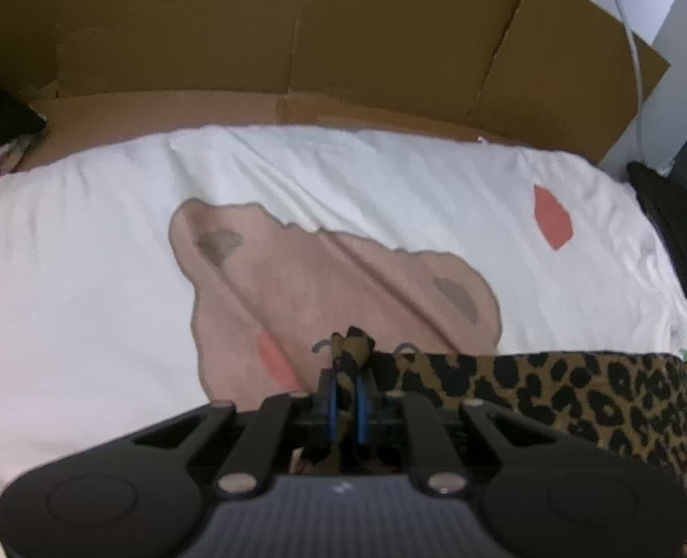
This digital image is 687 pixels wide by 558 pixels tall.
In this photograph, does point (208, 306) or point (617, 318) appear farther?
point (617, 318)

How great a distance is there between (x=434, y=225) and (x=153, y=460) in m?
0.226

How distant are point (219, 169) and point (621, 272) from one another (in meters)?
0.372

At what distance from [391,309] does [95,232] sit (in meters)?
0.184

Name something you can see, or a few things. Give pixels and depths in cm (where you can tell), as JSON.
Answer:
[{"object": "leopard-print garment", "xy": [587, 388]}, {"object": "white printed bedsheet", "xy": [105, 267], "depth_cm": 16.6}, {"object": "white cable", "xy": [635, 65]}, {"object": "black garment", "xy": [684, 253]}]

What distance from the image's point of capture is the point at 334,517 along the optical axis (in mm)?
49

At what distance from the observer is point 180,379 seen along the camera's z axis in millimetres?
148

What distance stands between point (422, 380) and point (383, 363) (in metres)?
0.021

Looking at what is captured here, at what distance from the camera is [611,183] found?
329mm

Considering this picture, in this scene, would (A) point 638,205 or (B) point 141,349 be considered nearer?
(B) point 141,349

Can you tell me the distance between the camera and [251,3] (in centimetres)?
26.1

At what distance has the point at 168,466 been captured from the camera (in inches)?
2.32

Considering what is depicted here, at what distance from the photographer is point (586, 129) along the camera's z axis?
363 millimetres

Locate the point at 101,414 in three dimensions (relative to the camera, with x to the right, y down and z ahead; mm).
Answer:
(-113, 62, 128)

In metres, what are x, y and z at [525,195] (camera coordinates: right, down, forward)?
(0.173, -0.081, 0.301)

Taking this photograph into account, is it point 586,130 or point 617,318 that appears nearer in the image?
point 617,318

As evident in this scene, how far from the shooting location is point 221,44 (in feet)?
0.962

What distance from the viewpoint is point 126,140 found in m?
0.268
